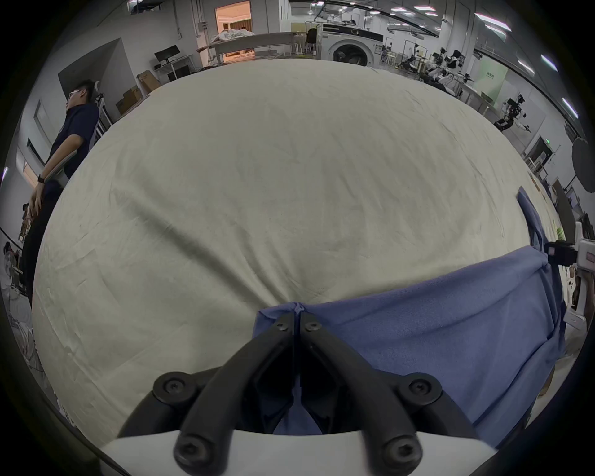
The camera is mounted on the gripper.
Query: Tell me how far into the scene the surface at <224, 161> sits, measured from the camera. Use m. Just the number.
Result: 0.147
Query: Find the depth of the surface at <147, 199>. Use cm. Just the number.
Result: 12.9
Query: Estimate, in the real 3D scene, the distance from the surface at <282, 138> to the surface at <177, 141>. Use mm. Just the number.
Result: 142
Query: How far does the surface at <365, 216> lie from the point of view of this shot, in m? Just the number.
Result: 0.135
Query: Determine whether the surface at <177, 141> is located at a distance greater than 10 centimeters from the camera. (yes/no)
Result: yes
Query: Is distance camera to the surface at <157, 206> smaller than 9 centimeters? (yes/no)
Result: no
